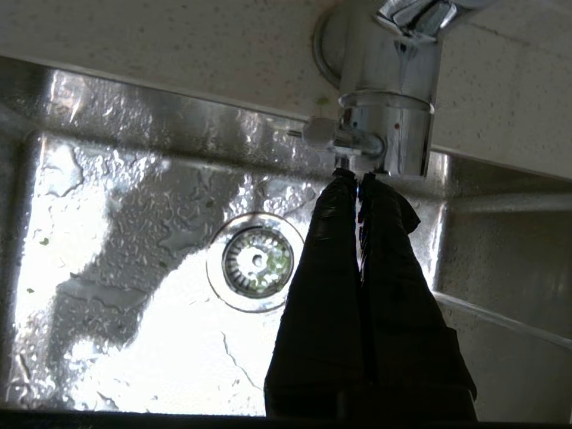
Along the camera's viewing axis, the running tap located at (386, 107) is 16.7 centimeters out.
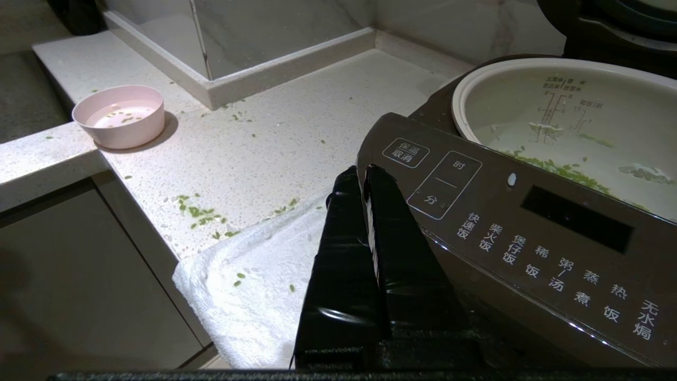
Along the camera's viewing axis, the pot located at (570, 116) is 37.1 centimeters out.
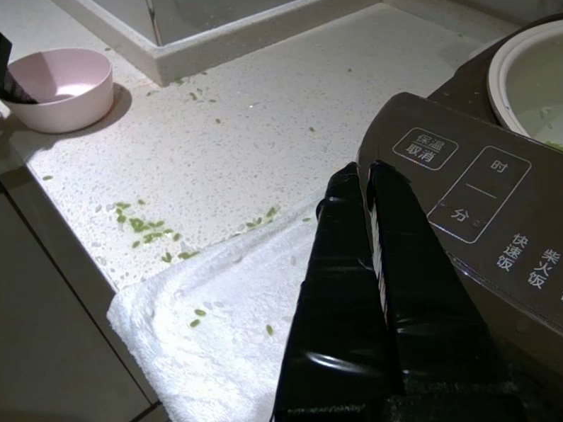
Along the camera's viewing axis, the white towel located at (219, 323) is 34.6 centimeters out.
